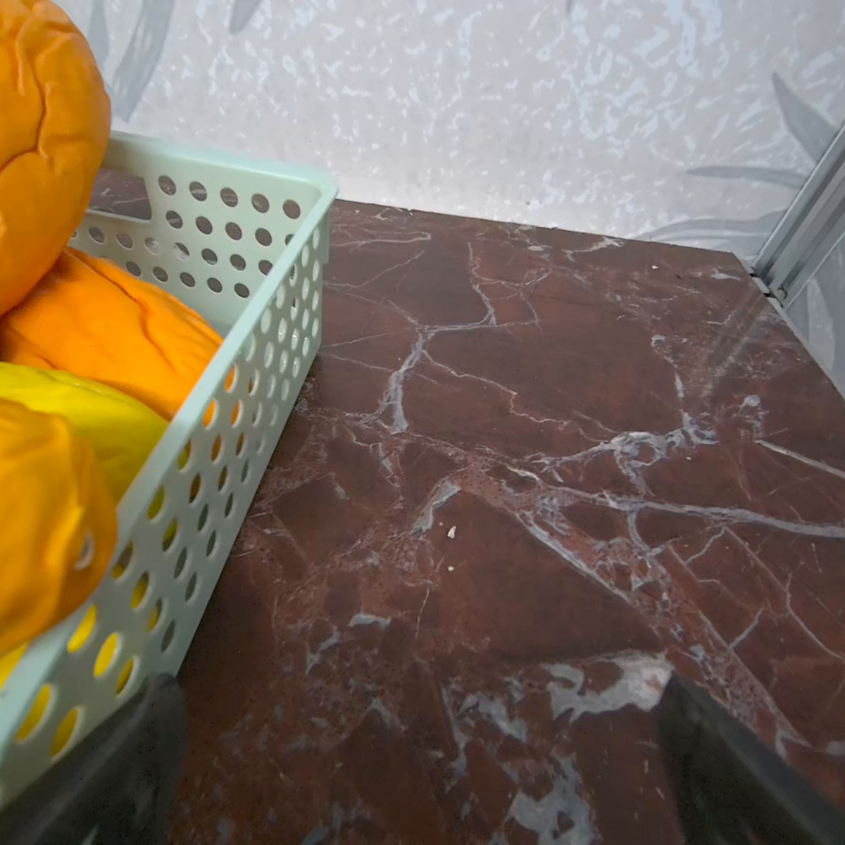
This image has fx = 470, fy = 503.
Question: In the approach direction, what's the distance between the fingertips and the basket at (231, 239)?
A. 7 centimeters
B. 11 centimeters
C. 18 centimeters
Answer: C

Question: How far should you strafe to line up with the basket?
A. right 9 centimeters
B. left 9 centimeters
Answer: B

Question: Tell me whether the basket is above or below the gripper axis in the wrist view, and how far.
A. down 6 centimeters
B. up 6 centimeters
Answer: B

